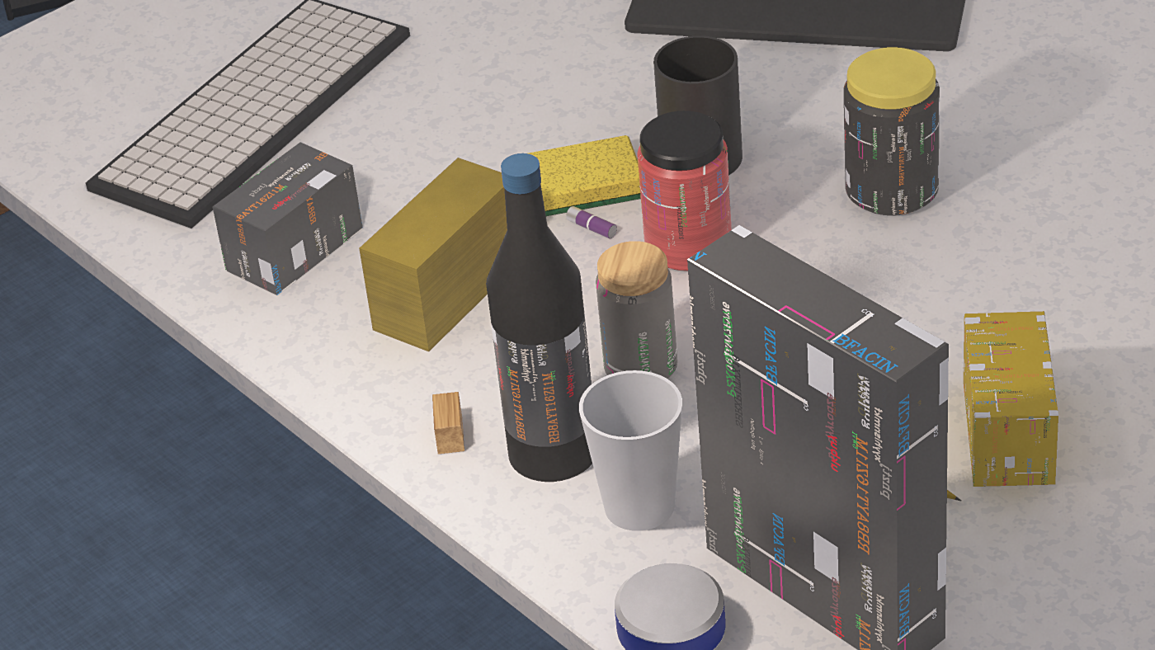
<question>What is the distance between the box at (1010, 399) and the jar at (636, 309), measured point to point in centimeters? Just the number.</question>
<answer>32</answer>
<question>What's the depth to point (656, 433) in centimeters? Just the number.</question>
<answer>213</answer>
<question>Tell me the distance from the viewpoint to the box at (1010, 399). (in centimeters) Just the number.</question>
<answer>218</answer>
